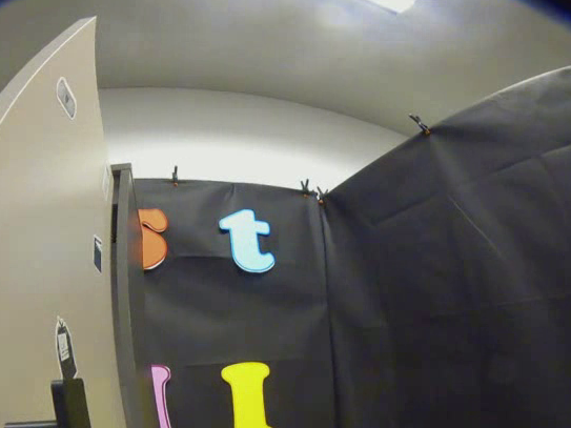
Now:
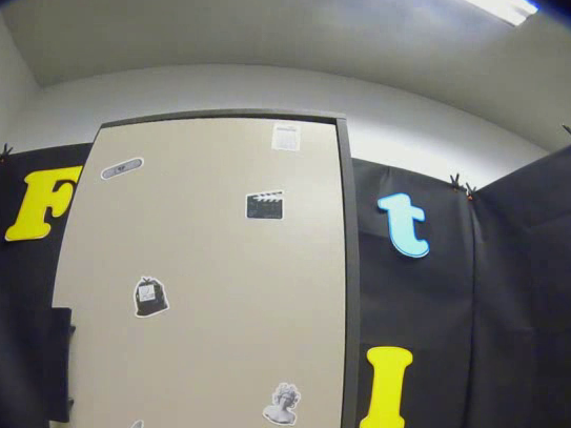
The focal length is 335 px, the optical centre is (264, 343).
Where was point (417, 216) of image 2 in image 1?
[262, 229]
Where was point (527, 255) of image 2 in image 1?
[375, 253]
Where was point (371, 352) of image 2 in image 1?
[226, 371]
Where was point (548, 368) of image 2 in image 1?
[407, 362]
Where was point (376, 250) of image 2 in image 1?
[220, 271]
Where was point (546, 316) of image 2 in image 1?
[398, 311]
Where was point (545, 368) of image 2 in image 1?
[404, 362]
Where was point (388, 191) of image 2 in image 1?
[231, 210]
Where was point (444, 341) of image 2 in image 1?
[302, 348]
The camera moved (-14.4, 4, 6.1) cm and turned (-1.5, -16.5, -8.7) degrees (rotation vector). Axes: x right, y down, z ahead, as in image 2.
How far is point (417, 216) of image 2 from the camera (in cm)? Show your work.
Same point in image 1: (262, 229)
Lens distortion: too large to triangulate
Depth by eye ≈ 95.8 cm
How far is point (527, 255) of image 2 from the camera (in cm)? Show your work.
Same point in image 1: (375, 253)
Lens distortion: too large to triangulate
Depth by eye ≈ 74.0 cm
